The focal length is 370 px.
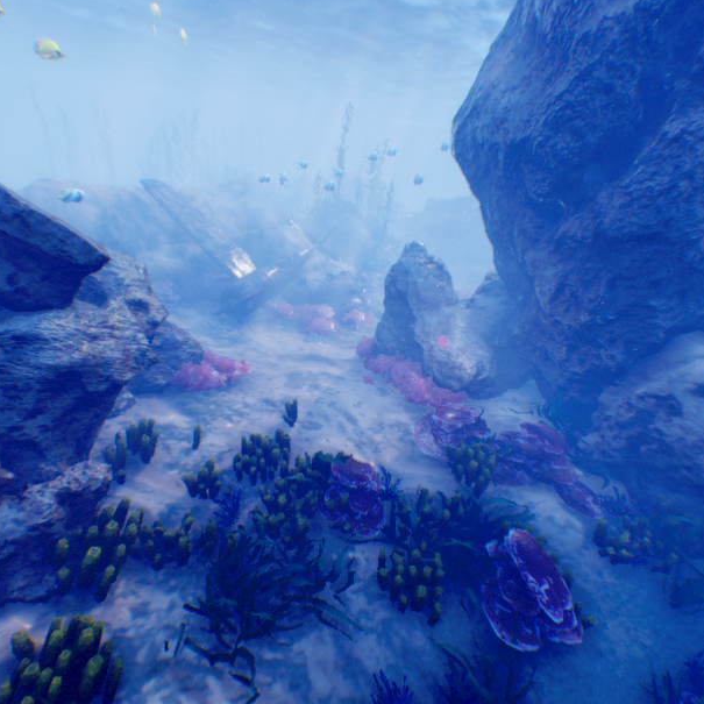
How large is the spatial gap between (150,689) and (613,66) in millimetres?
11367

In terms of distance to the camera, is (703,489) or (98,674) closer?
(98,674)

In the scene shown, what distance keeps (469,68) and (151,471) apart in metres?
32.9

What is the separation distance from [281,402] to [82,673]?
6.31 metres

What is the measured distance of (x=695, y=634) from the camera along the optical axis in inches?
221

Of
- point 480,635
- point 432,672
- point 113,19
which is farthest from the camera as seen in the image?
point 113,19

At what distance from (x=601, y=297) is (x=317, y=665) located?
26.9ft

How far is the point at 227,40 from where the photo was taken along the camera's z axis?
91.3ft

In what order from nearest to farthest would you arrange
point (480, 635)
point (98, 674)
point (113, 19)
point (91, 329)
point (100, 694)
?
1. point (98, 674)
2. point (100, 694)
3. point (480, 635)
4. point (91, 329)
5. point (113, 19)

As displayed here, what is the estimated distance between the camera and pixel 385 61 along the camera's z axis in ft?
91.9

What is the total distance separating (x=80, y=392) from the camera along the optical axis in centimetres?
558

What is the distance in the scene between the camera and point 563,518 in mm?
7145

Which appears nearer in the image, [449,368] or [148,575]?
[148,575]

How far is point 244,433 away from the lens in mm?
8332

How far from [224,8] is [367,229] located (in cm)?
1574

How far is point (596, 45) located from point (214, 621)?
1089 centimetres

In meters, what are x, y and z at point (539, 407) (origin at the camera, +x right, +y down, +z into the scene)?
(5.02, 1.50, 10.02)

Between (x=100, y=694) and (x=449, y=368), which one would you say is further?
(x=449, y=368)

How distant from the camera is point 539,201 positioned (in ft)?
28.5

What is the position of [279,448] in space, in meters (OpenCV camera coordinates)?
(-1.46, 1.96, 7.53)

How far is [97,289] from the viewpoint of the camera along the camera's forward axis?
6.76 meters

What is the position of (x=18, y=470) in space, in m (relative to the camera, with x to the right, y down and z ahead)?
(-4.55, 1.62, 5.04)

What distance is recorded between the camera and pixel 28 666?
11.1ft
